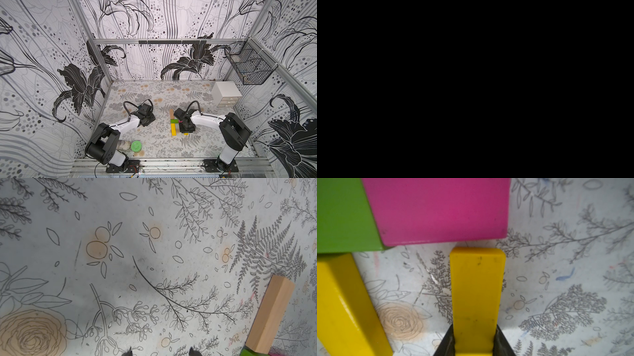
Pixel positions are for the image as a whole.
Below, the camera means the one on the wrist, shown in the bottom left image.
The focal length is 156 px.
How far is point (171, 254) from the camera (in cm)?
12.4
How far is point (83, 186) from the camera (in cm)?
9.1
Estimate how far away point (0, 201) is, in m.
0.077
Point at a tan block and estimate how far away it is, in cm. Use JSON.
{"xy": [270, 315], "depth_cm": 17.9}
